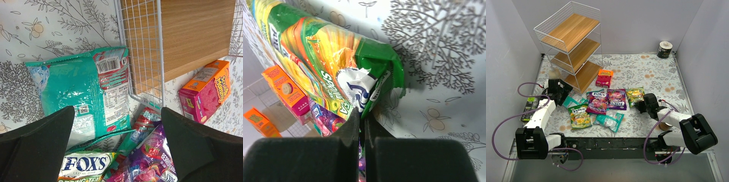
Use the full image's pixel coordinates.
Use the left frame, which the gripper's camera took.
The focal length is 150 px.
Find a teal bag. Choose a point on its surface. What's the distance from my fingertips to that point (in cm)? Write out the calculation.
Where the fingertips would meet: pixel (117, 110), depth ≈ 14.9 cm
Teal bag: pixel (76, 94), depth ≈ 19.1 cm
Forward = object depth - fingertip depth = 19.1 - 14.9 = 4.2 cm
Right of the fingertips ≈ -5.3 cm
Down from the fingertips ≈ -1.5 cm
Straight-line distance = √(forward² + right² + down²) = √(4.2² + (-5.3)² + (-1.5)²) = 6.9 cm
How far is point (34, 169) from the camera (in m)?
0.081
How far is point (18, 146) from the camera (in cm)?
6.8
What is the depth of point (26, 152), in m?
0.074
